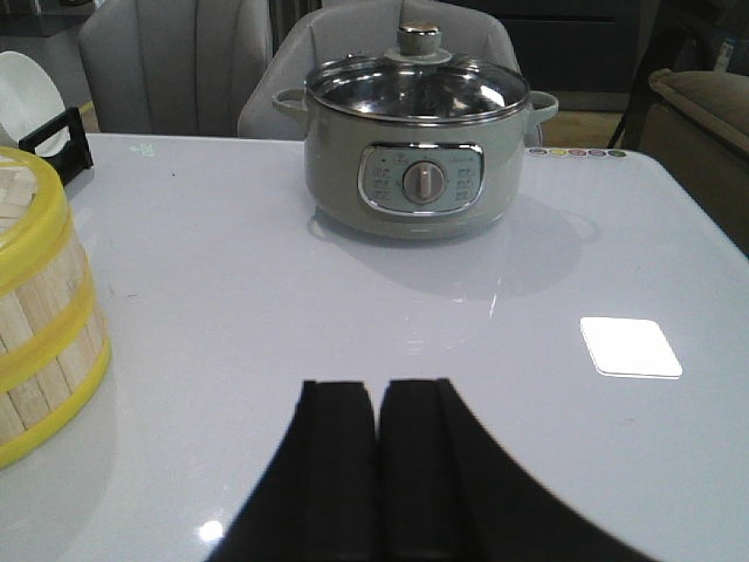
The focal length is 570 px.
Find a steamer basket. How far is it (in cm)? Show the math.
Pixel: (53, 327)
Opposite edges: (55, 172), (55, 432)
Apparent size = 432 − 172 = 260 px
Actual size ≈ 17.9 cm
Distance = focal length × actual size ÷ apparent size = 570 × 17.9 ÷ 260 = 39.2 cm
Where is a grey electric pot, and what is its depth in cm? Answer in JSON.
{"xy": [414, 129], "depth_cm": 52.9}
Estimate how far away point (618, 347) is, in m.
0.485
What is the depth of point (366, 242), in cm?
62.0
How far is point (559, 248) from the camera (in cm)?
62.0
